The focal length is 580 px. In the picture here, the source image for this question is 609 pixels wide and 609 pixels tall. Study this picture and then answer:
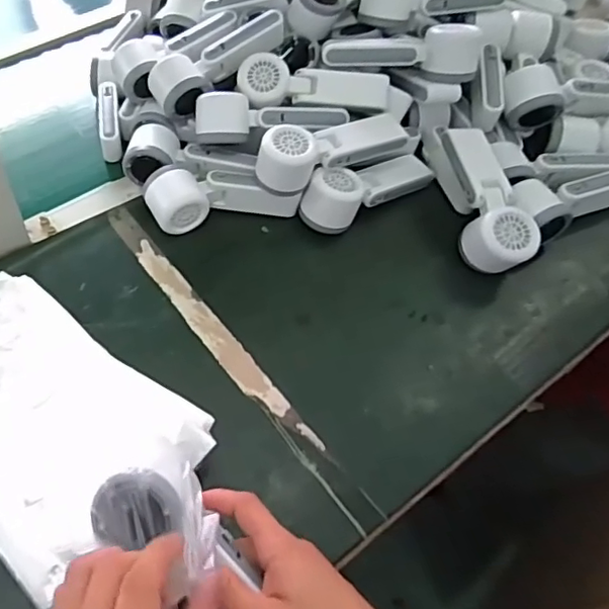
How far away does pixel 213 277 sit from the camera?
1.952ft

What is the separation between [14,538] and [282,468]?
0.22 meters

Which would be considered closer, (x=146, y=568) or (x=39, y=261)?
(x=146, y=568)

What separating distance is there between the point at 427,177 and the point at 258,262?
9.29 inches

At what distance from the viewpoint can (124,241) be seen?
598 millimetres

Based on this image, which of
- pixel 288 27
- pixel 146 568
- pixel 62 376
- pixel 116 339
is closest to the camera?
pixel 146 568

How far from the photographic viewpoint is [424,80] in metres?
0.67

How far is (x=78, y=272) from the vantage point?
22.37 inches

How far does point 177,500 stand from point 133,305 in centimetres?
24.8

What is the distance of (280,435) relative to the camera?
0.52 metres

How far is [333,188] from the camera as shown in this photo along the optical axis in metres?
0.61

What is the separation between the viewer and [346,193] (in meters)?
0.62

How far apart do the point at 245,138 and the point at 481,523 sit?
1.08m

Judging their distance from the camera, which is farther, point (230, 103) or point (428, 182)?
point (428, 182)

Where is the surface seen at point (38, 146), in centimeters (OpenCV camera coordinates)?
(-33.1, -19.7, 66.3)

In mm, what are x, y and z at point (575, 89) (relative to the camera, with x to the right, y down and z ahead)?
(294, -246, 712)

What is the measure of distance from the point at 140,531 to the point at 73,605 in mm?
56

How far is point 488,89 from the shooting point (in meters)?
0.69

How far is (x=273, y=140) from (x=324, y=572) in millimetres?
388

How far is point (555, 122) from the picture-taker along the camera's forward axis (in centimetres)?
72.5

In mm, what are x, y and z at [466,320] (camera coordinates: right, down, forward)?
(151, 12, 621)

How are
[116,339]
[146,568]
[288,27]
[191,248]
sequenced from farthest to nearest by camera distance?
1. [288,27]
2. [191,248]
3. [116,339]
4. [146,568]

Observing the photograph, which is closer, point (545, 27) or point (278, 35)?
point (278, 35)
